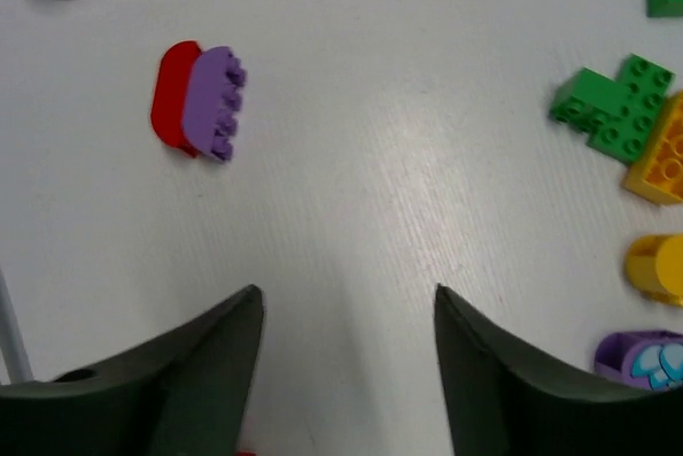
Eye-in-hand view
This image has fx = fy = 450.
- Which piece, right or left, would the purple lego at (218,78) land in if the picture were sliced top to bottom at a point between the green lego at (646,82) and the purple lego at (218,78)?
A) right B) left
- B
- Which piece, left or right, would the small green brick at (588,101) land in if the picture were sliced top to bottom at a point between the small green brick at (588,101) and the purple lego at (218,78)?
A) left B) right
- B
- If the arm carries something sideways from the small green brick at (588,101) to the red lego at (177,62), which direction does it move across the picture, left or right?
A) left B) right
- A
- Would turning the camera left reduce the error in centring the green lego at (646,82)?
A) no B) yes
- A
